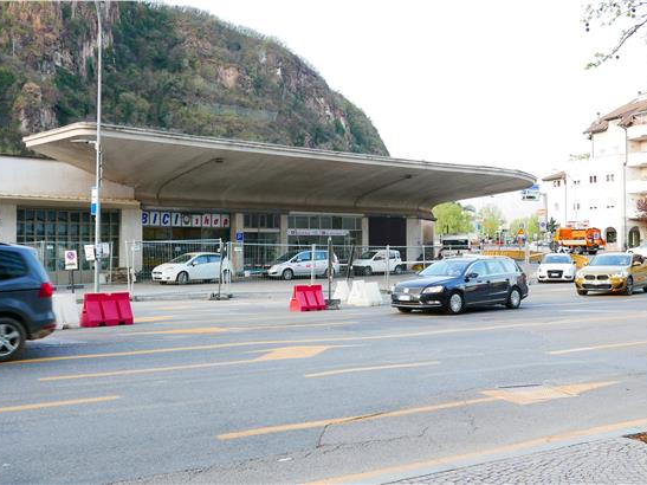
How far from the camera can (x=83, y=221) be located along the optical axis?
121ft

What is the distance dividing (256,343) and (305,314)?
7.02 meters

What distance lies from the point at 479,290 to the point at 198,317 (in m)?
7.58

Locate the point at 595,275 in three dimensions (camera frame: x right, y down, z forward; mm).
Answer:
(9856, 1179, 25740)

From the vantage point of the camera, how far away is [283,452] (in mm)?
6196

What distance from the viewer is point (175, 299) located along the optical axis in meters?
26.8

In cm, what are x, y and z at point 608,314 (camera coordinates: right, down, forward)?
(741, 186, 1846)

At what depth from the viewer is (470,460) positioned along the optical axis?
5681mm

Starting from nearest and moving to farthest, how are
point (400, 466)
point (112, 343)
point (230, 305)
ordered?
1. point (400, 466)
2. point (112, 343)
3. point (230, 305)

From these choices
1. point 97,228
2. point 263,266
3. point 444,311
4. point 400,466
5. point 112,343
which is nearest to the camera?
point 400,466

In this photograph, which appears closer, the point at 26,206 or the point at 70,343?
the point at 70,343

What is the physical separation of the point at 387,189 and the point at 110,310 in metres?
30.7

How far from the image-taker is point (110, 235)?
37223 millimetres

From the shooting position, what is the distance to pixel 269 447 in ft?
20.8

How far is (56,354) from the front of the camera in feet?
39.3

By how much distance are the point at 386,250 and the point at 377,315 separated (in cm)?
1245

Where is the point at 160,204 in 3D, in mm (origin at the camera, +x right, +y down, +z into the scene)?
(-8497, -2006, 38144)

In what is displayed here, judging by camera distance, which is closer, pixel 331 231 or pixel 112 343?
pixel 112 343

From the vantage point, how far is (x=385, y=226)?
163 feet

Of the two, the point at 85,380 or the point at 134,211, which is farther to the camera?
the point at 134,211

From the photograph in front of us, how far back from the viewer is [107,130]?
1184 inches

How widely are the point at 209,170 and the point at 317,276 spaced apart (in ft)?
25.1

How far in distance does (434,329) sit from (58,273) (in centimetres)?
1966
